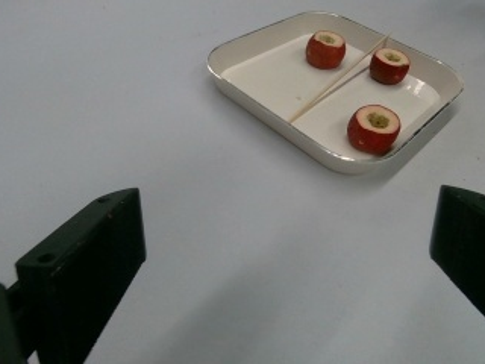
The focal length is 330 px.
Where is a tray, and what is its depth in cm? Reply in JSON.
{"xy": [265, 78], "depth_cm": 25.2}
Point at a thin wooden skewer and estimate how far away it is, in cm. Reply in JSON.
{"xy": [328, 91], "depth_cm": 24.5}
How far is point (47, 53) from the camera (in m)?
0.257
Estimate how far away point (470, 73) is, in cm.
28.5
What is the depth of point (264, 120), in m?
0.214
